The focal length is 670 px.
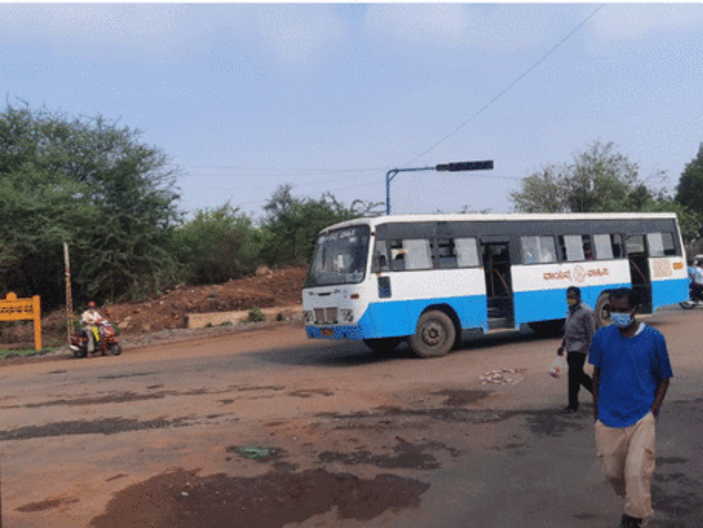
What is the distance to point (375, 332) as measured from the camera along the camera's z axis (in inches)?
480

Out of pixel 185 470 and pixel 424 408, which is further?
pixel 424 408

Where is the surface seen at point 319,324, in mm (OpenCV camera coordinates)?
(-610, 1173, 12888)

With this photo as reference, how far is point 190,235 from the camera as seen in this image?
3037 centimetres

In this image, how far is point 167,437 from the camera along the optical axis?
7069mm

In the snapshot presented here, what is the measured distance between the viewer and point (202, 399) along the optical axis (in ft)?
31.1

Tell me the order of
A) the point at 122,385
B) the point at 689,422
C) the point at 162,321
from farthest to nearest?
1. the point at 162,321
2. the point at 122,385
3. the point at 689,422

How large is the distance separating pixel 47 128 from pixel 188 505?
26.0 meters

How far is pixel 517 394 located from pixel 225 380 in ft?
16.0

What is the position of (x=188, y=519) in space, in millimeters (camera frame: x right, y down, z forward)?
(-1135, 1780, 4663)

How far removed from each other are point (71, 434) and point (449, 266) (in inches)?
320

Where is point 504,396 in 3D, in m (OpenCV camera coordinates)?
(2.03, 1.74, 8.85)

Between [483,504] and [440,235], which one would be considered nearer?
[483,504]

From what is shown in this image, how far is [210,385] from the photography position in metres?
10.7

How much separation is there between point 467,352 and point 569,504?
8.98 m

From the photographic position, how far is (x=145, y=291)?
25.9 metres

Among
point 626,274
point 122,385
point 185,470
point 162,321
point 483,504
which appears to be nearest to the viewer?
point 483,504

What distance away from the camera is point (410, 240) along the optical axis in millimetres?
13084

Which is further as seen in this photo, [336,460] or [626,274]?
[626,274]

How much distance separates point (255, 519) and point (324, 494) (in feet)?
2.15

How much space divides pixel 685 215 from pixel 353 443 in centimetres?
4816

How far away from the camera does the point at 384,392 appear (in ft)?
30.7

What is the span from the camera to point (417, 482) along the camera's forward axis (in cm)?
536
